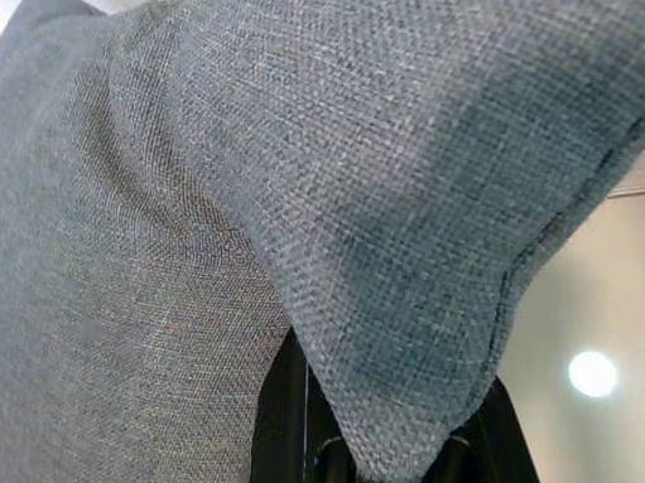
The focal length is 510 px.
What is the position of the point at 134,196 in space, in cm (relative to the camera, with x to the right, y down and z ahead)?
(-4.4, -1.1, 11.9)

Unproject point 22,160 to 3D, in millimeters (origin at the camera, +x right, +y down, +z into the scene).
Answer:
(-92, -25, 155)

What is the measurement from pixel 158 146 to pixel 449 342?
78 mm

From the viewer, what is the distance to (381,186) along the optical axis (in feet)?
0.199

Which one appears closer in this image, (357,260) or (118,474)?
(357,260)

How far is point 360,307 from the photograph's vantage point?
2.48 inches

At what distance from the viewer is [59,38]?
18.0cm

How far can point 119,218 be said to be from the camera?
122 millimetres

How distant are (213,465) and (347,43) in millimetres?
89

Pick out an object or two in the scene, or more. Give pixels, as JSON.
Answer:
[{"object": "grey fabric", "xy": [237, 196]}]

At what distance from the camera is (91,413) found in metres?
0.127

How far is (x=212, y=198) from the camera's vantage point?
98mm

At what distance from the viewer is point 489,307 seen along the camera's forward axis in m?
0.063

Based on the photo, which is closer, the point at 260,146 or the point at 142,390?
the point at 260,146

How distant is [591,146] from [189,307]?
0.086 m

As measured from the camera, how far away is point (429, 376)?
0.209 feet

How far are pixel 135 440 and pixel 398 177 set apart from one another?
94 mm
